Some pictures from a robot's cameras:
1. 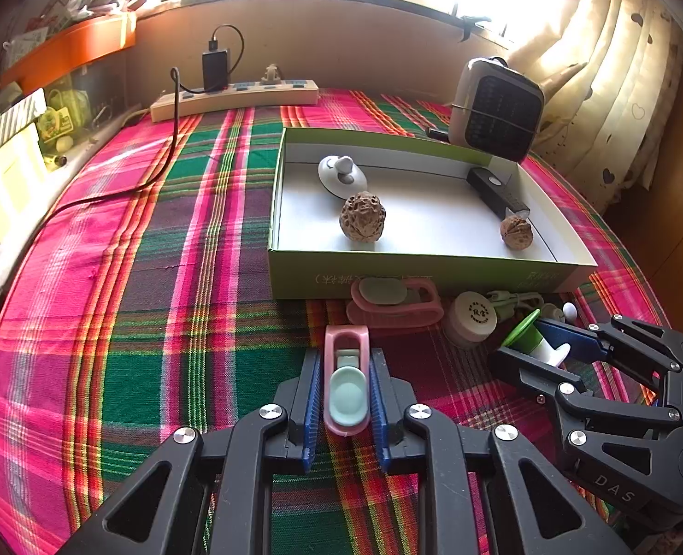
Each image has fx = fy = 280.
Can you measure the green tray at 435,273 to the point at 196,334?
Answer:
approx. 12.2 centimetres
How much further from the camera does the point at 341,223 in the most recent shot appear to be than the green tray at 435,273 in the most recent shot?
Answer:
approx. 3.0 centimetres
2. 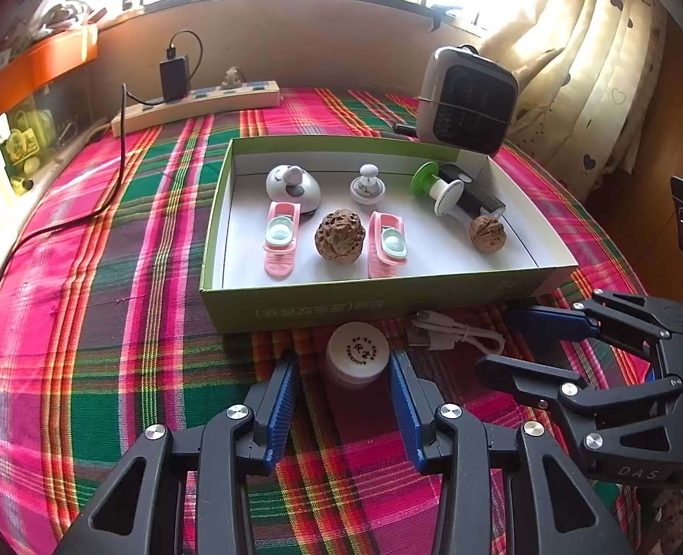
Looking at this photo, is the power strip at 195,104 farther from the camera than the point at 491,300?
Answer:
yes
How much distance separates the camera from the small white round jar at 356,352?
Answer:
approx. 11.3 centimetres
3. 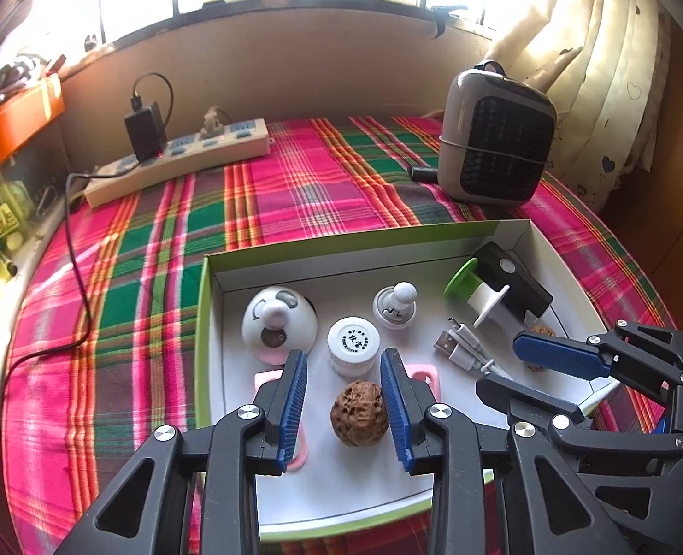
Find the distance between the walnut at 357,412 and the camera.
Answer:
approx. 10.7 centimetres
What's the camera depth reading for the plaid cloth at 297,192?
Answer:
approx. 25.0 centimetres
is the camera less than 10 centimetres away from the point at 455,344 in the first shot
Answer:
no
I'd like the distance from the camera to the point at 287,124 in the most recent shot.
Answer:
approx. 37.8 centimetres
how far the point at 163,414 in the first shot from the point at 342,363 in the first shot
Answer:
approx. 8.5 centimetres
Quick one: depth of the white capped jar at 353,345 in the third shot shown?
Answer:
approx. 13.6 centimetres
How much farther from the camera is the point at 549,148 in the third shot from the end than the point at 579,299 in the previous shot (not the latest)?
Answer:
38.3 centimetres
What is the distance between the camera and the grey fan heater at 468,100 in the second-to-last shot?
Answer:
approx. 24.4 centimetres
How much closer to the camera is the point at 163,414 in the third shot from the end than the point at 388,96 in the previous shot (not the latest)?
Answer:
35.9 centimetres
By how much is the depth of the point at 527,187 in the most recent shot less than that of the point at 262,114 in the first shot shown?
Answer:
8.8 centimetres
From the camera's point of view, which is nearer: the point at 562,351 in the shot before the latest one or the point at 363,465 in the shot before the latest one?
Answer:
the point at 363,465 in the shot before the latest one
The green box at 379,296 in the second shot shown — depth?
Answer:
approx. 12.4 centimetres
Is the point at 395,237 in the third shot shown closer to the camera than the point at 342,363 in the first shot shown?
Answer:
no
